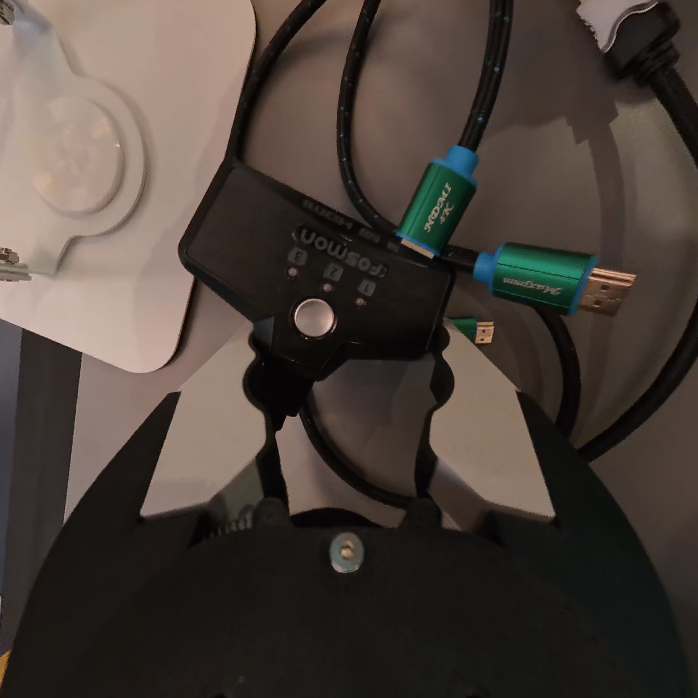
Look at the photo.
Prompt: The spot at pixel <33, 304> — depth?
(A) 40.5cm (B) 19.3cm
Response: (B)

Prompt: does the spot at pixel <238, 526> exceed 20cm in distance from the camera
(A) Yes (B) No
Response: (B)

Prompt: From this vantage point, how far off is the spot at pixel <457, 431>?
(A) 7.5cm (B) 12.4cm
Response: (A)

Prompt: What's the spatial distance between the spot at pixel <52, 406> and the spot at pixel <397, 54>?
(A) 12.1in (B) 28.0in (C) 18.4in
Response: (A)

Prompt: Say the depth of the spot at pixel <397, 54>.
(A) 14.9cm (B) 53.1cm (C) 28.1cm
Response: (A)

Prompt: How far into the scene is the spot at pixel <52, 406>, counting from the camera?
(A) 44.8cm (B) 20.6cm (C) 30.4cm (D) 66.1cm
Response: (B)

